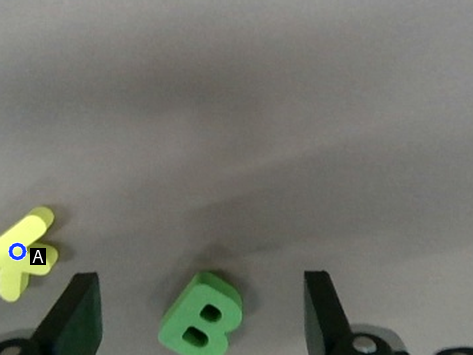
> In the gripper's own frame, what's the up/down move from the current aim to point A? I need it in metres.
0.014 m up
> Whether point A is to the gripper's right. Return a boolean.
false
